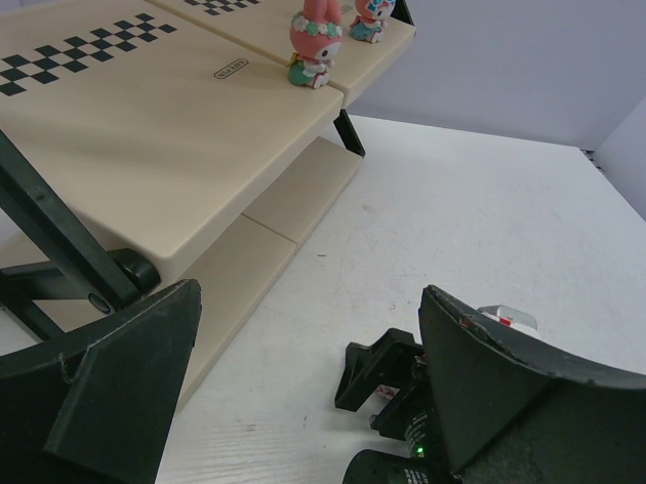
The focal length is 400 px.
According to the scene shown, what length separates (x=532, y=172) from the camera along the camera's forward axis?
32.33 inches

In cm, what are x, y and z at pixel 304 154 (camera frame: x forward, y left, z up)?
(61.7, 2.9, 13.4)

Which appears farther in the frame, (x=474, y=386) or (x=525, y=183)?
(x=525, y=183)

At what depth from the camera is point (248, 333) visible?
1.413 ft

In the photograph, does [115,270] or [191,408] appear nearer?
[115,270]

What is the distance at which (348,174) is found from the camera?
61.6cm

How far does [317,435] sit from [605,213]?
734 millimetres

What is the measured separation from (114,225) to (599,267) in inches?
28.97

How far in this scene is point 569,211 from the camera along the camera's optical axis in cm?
75.8

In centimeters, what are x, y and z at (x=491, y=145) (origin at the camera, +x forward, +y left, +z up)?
(85.2, -35.7, 20.5)

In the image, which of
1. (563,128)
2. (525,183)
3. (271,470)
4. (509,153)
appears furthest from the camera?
(563,128)

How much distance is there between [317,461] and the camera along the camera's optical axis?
0.365 metres

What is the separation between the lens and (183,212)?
0.216 m

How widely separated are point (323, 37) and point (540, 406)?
29.8 cm

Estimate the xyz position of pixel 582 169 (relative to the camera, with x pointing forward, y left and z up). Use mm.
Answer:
(891, -578, 161)

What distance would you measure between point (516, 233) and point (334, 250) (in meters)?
0.334

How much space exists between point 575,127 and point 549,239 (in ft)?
1.349

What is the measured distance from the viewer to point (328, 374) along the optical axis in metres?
0.423

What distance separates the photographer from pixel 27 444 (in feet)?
0.208

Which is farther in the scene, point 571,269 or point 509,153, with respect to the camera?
point 509,153

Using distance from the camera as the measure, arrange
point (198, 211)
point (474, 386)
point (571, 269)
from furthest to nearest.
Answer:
1. point (571, 269)
2. point (198, 211)
3. point (474, 386)

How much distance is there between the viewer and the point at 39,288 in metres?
0.263

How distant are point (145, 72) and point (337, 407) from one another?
32.2cm
